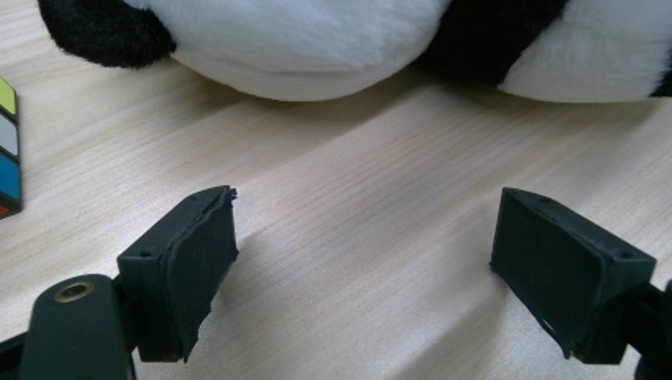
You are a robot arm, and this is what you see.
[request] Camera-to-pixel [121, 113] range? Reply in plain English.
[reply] Estimated at 0.130 metres.
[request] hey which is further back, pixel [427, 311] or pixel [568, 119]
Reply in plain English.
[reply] Pixel [568, 119] is the more distant one.
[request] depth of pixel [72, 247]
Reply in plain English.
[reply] 0.104 metres from the camera.
